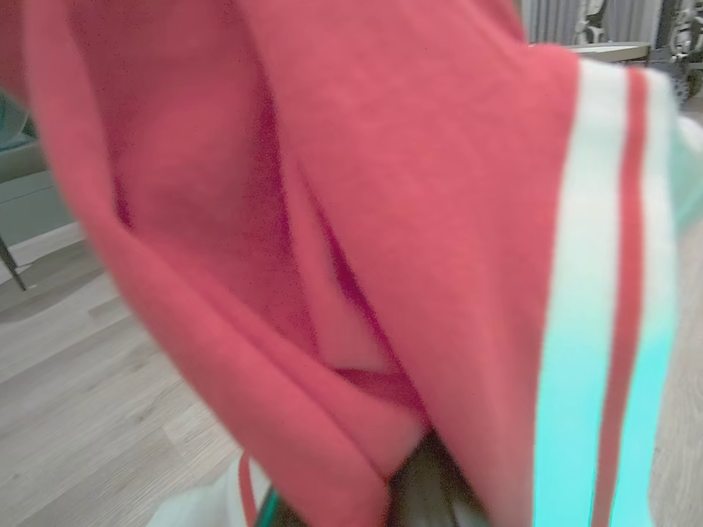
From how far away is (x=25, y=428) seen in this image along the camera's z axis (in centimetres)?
86.4

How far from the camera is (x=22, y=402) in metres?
0.947

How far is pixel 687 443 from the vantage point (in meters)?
0.553

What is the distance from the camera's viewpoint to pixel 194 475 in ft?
2.191

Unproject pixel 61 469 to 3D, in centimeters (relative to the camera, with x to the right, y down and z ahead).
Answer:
(-58.2, 41.4, 74.3)

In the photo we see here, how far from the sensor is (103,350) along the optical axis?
1083 millimetres

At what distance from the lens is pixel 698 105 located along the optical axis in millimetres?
2367

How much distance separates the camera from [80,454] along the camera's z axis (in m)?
0.766

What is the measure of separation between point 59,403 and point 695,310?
1.535 meters

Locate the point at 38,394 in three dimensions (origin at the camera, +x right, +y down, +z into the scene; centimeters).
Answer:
(-80.7, 33.8, 96.4)

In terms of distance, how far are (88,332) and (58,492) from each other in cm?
59.6

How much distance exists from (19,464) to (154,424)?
287 mm

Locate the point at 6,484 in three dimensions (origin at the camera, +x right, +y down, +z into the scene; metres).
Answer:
(-0.690, 0.442, 0.734)

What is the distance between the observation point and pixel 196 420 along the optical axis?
78.4 centimetres

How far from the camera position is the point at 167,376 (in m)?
0.921

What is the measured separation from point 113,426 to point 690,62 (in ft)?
12.016

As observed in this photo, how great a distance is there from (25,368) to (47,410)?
277 millimetres
